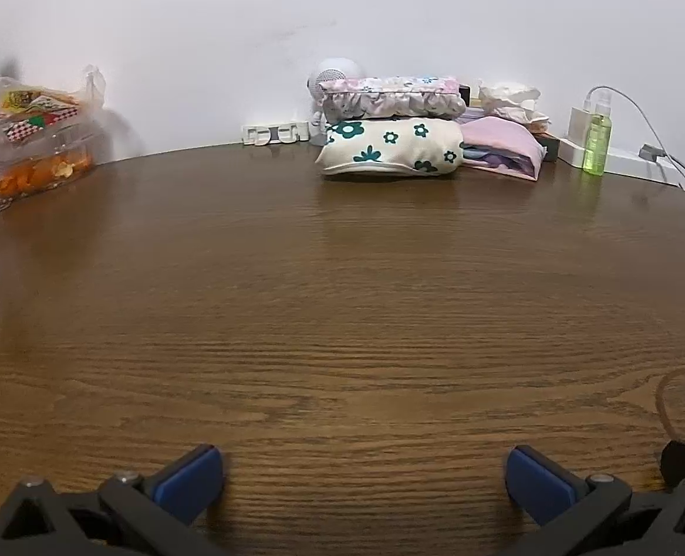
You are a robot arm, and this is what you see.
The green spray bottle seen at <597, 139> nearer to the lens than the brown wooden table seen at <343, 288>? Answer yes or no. no
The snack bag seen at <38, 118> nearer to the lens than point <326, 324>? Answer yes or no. no
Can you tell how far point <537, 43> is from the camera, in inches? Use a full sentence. From the lens, point <537, 43> is about 22.7 inches away.
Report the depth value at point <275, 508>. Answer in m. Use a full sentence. Seen from the camera, point <275, 508> lies at a depth of 0.137 meters.
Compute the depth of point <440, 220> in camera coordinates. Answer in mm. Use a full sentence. Point <440, 220> is at a depth of 358 millimeters.
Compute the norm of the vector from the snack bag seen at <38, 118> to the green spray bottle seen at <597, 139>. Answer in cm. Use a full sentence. The actual distance between the snack bag seen at <38, 118> and the green spray bottle seen at <597, 139> is close to 83.7 centimeters.
